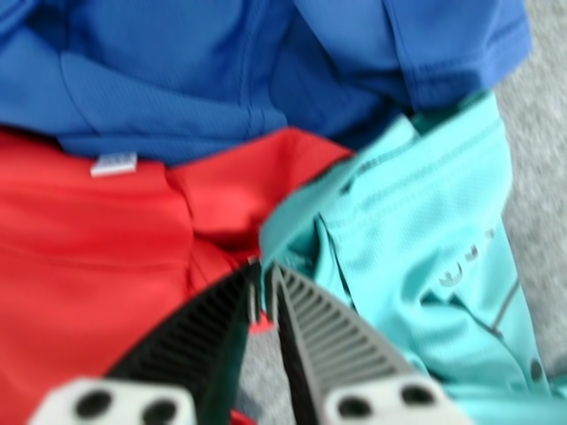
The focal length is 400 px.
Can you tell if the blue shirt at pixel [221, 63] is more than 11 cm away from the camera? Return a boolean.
True
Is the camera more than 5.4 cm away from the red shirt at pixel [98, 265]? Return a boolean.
True
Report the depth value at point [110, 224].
14.1 cm.
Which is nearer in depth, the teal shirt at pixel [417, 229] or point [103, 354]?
Point [103, 354].
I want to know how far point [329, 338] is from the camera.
9.3 cm.
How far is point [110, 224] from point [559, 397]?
22.1 cm.
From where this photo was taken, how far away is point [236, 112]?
14.9 cm.
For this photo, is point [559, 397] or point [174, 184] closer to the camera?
Point [174, 184].
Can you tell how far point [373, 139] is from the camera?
18.4 cm.
